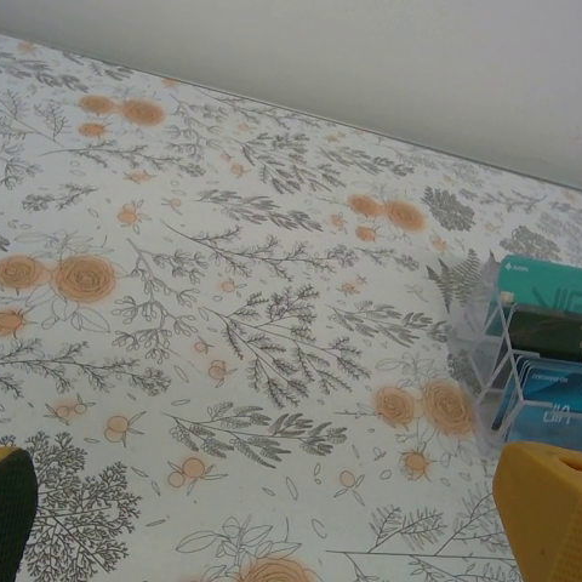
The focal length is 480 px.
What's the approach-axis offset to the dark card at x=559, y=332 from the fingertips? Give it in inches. 8.3
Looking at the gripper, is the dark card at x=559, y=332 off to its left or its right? right
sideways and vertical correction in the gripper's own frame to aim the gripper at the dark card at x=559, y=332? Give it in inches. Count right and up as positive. (8.0, -3.6)
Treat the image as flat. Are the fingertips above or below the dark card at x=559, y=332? below
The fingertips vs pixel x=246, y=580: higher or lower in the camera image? higher
